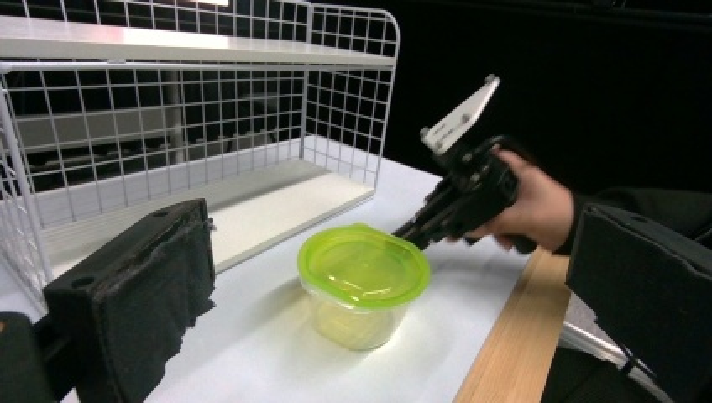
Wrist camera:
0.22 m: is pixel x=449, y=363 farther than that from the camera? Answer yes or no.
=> yes
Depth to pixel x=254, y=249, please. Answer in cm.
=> ~37.6 cm
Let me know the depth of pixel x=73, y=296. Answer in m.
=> ~0.054 m
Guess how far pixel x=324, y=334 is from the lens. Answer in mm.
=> ~292 mm
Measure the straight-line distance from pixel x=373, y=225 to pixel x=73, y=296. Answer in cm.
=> ~42.7 cm
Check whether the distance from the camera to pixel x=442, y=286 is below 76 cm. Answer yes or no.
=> yes
